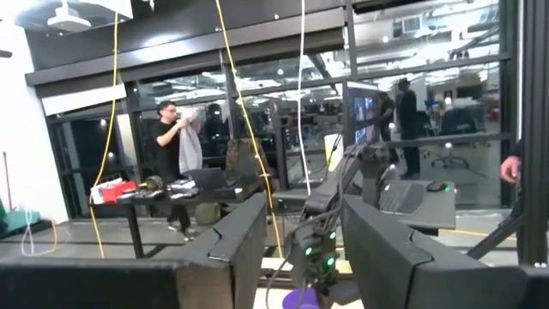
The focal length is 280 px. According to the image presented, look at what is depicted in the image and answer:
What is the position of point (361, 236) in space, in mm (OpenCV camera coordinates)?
(26, 24, 84)

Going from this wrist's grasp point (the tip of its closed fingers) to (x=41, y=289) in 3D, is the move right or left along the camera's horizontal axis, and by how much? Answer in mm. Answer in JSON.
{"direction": "left", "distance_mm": 41}

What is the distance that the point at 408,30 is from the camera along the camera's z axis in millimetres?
3057

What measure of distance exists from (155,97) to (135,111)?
355 mm

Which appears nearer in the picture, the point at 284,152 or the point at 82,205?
the point at 284,152

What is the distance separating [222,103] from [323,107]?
4.226 ft

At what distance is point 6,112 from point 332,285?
514.8 cm

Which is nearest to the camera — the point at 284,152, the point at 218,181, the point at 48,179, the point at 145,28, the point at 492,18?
the point at 284,152

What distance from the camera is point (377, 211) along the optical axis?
3.47 inches

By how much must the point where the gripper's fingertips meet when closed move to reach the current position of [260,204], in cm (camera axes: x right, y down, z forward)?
(-1.6, -0.3, -1.6)

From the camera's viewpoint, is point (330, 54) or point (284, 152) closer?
point (284, 152)

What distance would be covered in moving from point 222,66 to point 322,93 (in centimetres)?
128.4

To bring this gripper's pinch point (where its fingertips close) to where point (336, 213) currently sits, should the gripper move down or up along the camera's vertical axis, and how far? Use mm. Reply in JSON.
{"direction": "down", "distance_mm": 101}

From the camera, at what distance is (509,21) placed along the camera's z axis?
8.840 ft

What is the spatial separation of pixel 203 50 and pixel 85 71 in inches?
69.21

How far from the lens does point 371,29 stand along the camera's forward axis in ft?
10.305

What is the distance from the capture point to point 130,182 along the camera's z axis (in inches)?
99.40

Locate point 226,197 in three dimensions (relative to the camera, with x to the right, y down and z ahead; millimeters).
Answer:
(-387, 315, 2150)

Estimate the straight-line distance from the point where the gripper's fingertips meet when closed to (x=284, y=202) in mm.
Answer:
1211

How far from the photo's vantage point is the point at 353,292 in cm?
58.0

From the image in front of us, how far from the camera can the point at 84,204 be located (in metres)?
4.278

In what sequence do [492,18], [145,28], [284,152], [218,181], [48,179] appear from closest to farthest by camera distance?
[284,152] → [218,181] → [492,18] → [145,28] → [48,179]

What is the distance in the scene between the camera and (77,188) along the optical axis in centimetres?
425.9

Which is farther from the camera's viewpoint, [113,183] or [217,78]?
[217,78]

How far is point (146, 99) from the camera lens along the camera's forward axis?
3817mm

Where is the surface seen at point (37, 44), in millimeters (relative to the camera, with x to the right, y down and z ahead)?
(-3356, -1580, 3848)

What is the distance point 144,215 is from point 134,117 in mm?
1465
